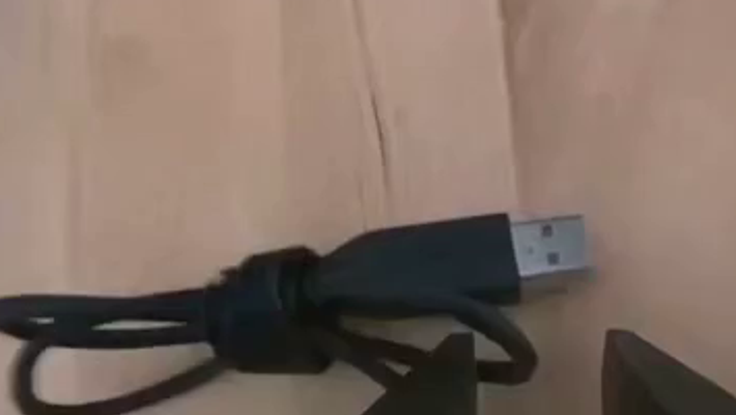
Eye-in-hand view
Point to the rigid plug. -> [546, 250]
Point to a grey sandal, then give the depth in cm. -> No grey sandal in view
